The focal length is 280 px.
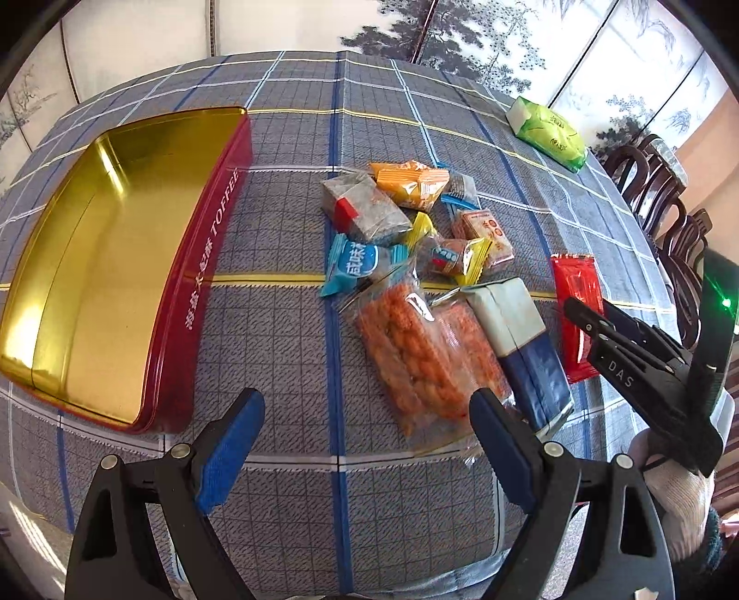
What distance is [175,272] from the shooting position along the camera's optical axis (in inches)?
4.33

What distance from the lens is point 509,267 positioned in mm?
216

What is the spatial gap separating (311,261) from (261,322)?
0.051 m

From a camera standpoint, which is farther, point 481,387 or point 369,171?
point 369,171

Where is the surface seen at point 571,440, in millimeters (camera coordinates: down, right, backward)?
(103, 164, -169)

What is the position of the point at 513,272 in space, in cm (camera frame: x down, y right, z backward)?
(-3.5, 12.3, -21.6)

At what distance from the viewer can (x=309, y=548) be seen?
0.115 meters

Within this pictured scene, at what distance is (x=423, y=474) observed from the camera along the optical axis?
14.4 centimetres

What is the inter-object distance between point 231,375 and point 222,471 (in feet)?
0.275

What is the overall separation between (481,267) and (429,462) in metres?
0.132

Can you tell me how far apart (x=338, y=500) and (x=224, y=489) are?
0.083m

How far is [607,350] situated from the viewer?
0.397ft

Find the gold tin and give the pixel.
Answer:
[92, 258]

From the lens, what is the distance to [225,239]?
17.4 cm

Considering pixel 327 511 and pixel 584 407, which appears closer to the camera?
pixel 327 511

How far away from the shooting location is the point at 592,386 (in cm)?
19.1

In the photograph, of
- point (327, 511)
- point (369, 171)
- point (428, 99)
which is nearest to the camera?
point (327, 511)

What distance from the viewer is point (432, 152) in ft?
0.845
